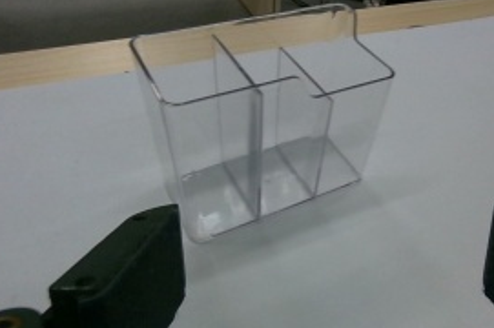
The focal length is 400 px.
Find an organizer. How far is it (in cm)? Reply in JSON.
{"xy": [265, 110], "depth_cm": 19.0}
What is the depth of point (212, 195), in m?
0.215
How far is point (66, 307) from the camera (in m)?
0.062
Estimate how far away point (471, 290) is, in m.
0.234
